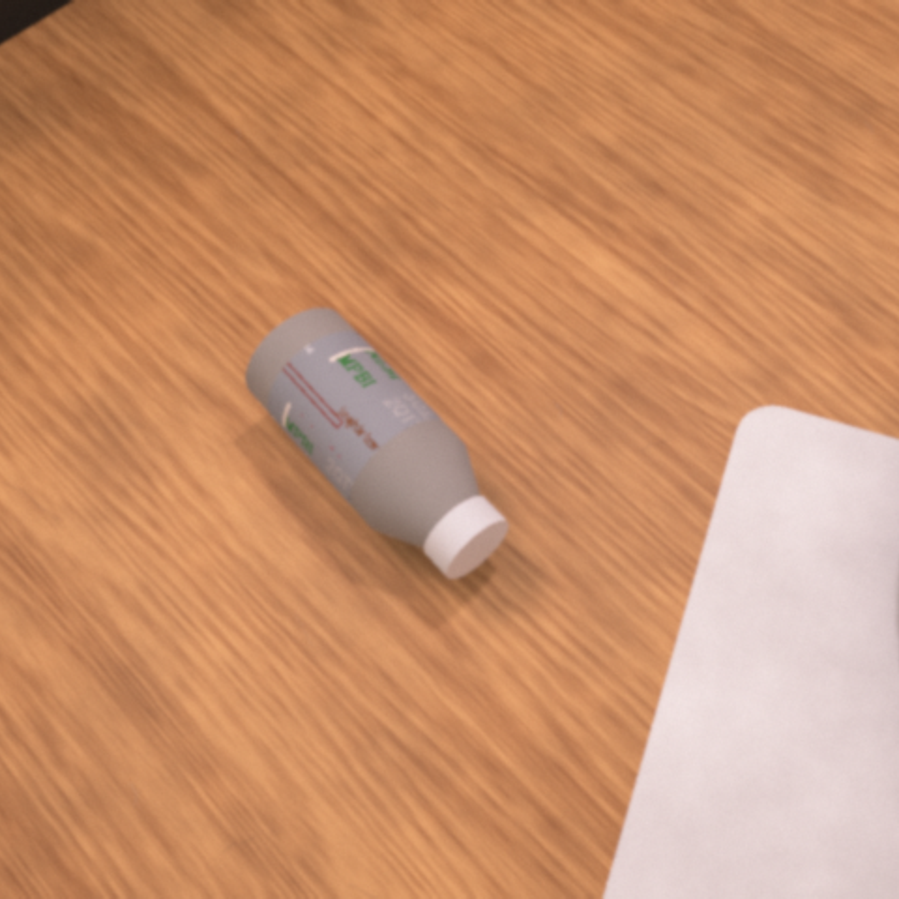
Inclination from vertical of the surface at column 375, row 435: 81 deg
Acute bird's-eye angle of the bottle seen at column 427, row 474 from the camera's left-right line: 50 deg
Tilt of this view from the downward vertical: 27 deg
